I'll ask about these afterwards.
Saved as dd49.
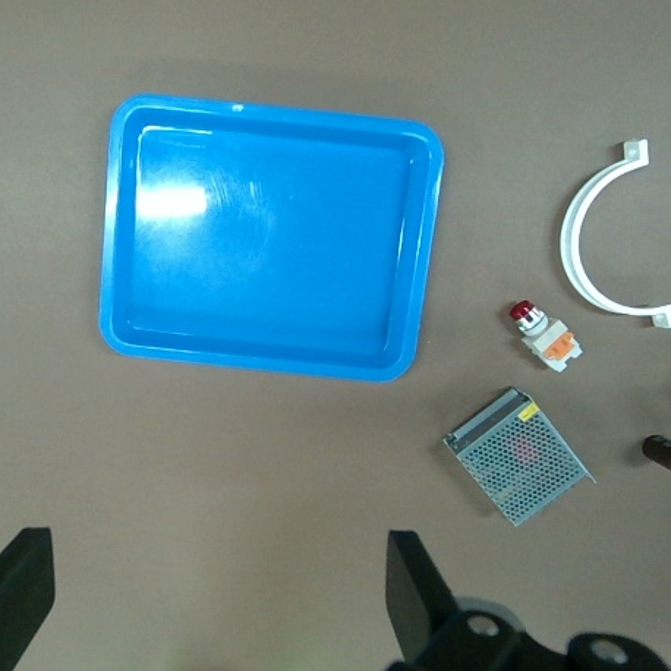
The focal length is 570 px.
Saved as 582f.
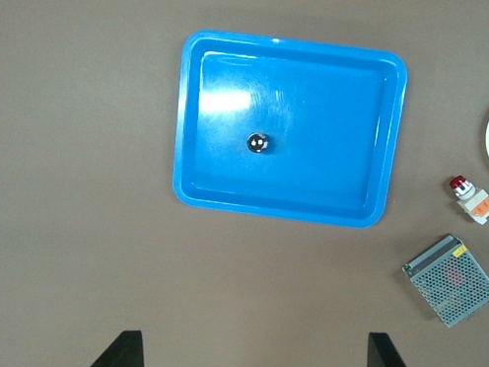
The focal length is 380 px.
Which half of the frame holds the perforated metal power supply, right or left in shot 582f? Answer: Right.
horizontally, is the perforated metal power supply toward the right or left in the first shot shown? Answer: Right.
